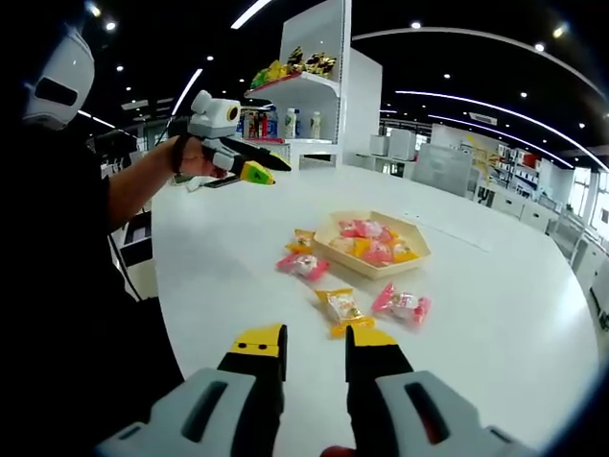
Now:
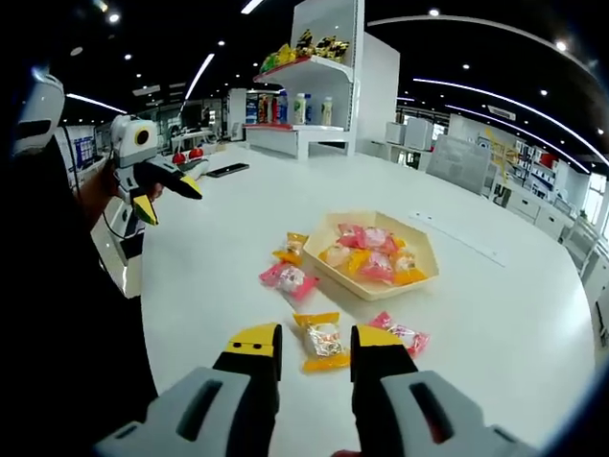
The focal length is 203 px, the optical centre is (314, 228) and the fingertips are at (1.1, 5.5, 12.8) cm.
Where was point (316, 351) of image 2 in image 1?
[339, 317]
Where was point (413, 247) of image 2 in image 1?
[406, 236]
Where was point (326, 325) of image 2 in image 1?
[344, 295]
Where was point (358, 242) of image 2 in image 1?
[359, 233]
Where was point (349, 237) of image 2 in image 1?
[350, 230]
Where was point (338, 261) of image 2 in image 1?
[344, 248]
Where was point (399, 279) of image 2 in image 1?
[398, 259]
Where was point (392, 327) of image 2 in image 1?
[399, 295]
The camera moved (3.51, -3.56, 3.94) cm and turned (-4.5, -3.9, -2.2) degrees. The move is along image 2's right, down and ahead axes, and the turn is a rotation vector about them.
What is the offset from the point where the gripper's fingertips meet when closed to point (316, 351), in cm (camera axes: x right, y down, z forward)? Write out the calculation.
Same point in image 1: (339, 317)
Lens distortion: too large to triangulate
Depth by eye: about 16.3 cm
Right of the camera: about 0.2 cm
Down from the camera: about 11.4 cm
Offset = (right, down, depth) - fingertips = (0.2, 11.4, 16.3) - (1.1, 5.5, 12.8) = (-0.9, 5.9, 3.5) cm
Would closing now pinch that exact spot? no
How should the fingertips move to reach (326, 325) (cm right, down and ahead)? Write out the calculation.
Same point in image 1: (344, 295)
Lens distortion: too large to triangulate
Depth by eye: about 18.6 cm
Right of the camera: about 1.2 cm
Down from the camera: about 9.6 cm
Offset = (right, down, depth) - fingertips = (1.2, 9.6, 18.6) - (1.1, 5.5, 12.8) = (0.1, 4.1, 5.8) cm
Would closing now pinch that exact spot? no
